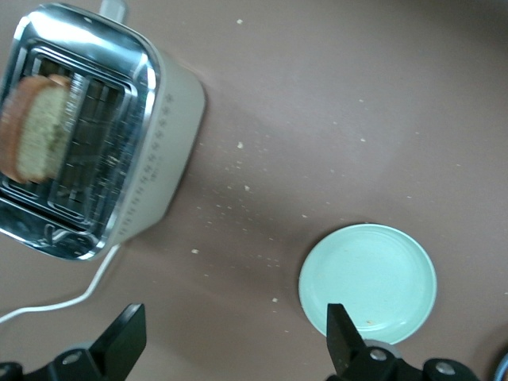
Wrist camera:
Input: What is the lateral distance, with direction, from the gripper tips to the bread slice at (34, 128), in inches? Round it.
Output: I'd say 7 in left.
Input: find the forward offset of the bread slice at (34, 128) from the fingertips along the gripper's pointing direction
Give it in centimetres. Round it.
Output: 12 cm in the pointing direction.
